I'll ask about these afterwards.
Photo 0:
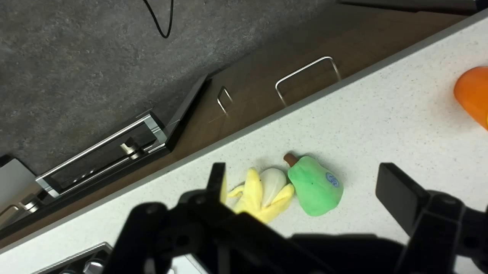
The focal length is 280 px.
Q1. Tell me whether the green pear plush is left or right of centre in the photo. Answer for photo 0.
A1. right

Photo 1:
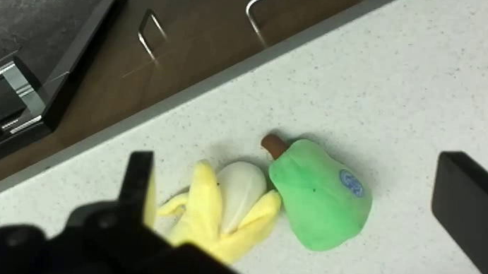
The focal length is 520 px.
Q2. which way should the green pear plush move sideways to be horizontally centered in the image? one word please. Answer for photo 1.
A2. left

